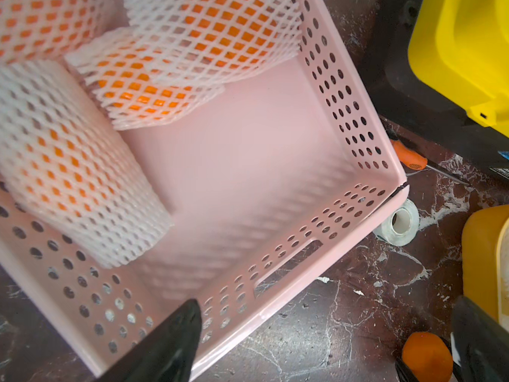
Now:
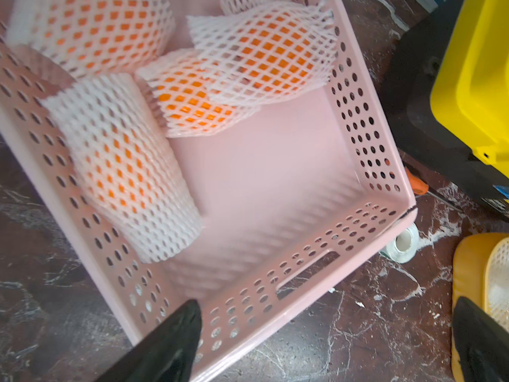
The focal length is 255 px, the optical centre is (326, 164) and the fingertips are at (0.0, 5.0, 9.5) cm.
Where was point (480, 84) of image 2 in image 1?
[466, 25]
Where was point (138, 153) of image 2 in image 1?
[72, 150]
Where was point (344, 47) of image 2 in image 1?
[308, 6]
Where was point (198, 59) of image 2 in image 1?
[134, 37]
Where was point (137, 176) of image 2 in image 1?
[73, 176]
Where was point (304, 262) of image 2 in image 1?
[286, 254]
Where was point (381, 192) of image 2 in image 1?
[370, 171]
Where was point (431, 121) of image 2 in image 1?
[412, 81]
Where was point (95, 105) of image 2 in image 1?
[8, 98]
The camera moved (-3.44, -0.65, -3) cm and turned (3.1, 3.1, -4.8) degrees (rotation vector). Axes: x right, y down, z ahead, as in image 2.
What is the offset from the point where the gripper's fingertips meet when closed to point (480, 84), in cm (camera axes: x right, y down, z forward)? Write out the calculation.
Same point in image 1: (466, 25)
Lens distortion: small
Without the rotation = (466, 25) rotated by (-3.1, -3.1, 4.8) degrees = (455, 57)
Shift in y = 57 − 84 = -27 px
Pixels from centre = 57 − 164 = -107 px
Depth = (focal length × move down − pixels from centre × move ahead) ÷ shift = (255 × (-0.65) − (-107) × (-3)) ÷ (-27) = (-165.75 − 321) ÷ (-27) = -486.75 ÷ (-27) = 18.0 cm
Right of the camera ≈ 10.9 cm
Down from the camera ≈ -5.3 cm
From the fingertips = (right, down, depth) − fingertips = (10.9, -5.3, 18.0) − (0.0, 5.0, 9.5) = (10.9, -10.3, 8.5) cm
Between the fingers? no
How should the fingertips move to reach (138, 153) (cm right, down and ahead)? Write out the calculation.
Same point in image 1: (72, 150)
Lens distortion: small
Without the rotation = (72, 150) rotated by (-3.1, -3.1, 4.8) degrees = (46, 140)
Shift in x = 46 − 138 = -92 px
Pixels from centre = 46 − 326 = -280 px
Depth = (focal length × move right − pixels from centre × move ahead) ÷ shift = (255 × (-3.44) − (-280) × (-3)) ÷ (-92) = (-877.2 − 840) ÷ (-92) = -1717.2 ÷ (-92) = 18.7 cm
Right of the camera = (x − centre x) × depth ÷ focal length = (138 − 326) × 18.7 ÷ 255 = -13.8 cm
Down from the camera = (y − centre y) × depth ÷ focal length = (153 − 164) × 18.7 ÷ 255 = -0.8 cm
From the fingertips = (right, down, depth) − fingertips = (-13.8, -0.8, 18.7) − (0.0, 5.0, 9.5) = (-13.8, -5.8, 9.2) cm
Between the fingers? no
